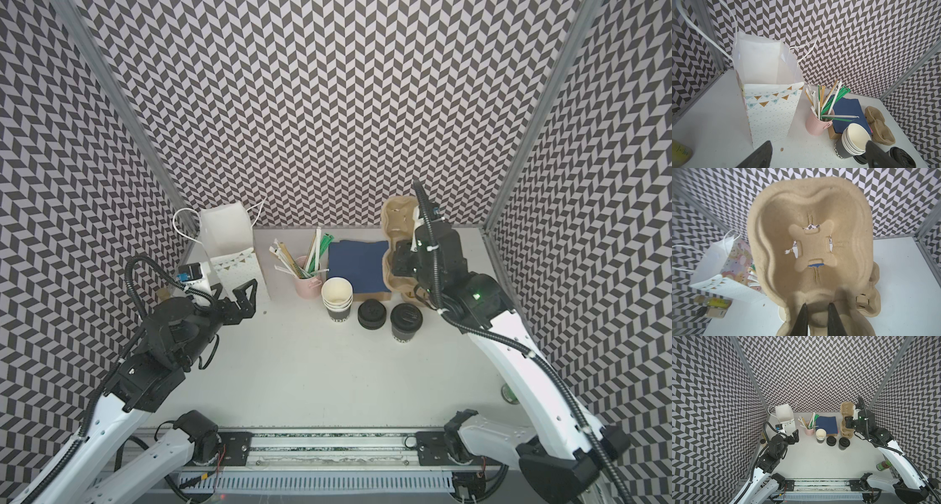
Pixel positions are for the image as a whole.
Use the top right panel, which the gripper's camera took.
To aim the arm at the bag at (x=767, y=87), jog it 8.6 cm to the left and 1.6 cm up.
